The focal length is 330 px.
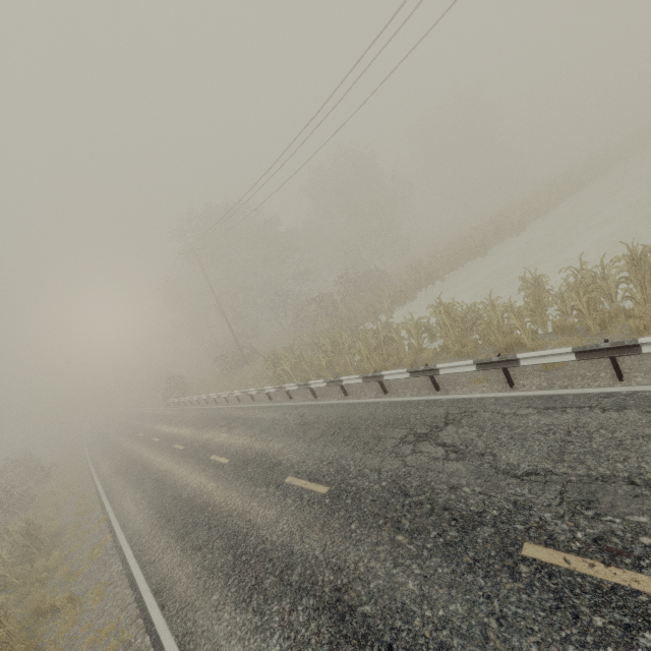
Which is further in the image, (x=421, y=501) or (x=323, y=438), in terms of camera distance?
(x=323, y=438)

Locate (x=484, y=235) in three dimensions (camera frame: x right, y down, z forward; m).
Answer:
(12.04, -6.81, 24.62)

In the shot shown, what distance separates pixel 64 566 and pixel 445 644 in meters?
12.5

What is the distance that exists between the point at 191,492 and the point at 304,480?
5.18 m

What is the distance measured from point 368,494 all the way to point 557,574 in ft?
11.0

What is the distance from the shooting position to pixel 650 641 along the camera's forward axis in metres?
2.95

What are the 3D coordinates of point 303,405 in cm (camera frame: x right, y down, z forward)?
(-91, 331, 1348)

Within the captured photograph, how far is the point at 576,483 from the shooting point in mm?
4617

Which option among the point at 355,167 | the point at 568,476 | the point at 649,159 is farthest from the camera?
the point at 355,167

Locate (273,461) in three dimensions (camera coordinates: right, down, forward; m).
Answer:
(-1.61, 4.17, 9.99)

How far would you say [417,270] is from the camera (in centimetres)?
2500

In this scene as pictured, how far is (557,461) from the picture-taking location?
5.09 meters

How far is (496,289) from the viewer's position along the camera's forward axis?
17609mm

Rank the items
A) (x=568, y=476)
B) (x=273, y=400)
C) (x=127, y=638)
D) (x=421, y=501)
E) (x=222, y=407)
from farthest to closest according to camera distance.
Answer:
1. (x=222, y=407)
2. (x=273, y=400)
3. (x=127, y=638)
4. (x=421, y=501)
5. (x=568, y=476)

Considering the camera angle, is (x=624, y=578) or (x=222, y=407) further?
(x=222, y=407)

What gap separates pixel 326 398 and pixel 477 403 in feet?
22.4

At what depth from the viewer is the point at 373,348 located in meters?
13.1

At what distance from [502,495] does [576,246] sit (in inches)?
697

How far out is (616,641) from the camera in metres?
3.05

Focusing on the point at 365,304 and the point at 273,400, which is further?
the point at 365,304

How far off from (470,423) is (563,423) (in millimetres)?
1701
